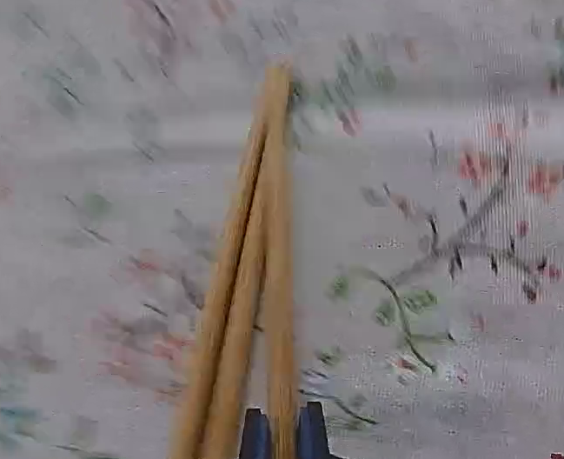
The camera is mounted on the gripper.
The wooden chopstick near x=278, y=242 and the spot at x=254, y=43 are 8.1 centimeters apart.
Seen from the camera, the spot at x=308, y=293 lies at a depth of 14.9 centimeters.
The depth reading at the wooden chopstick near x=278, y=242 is 15.0 centimeters.
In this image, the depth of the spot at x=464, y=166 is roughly 14.7 centimeters.
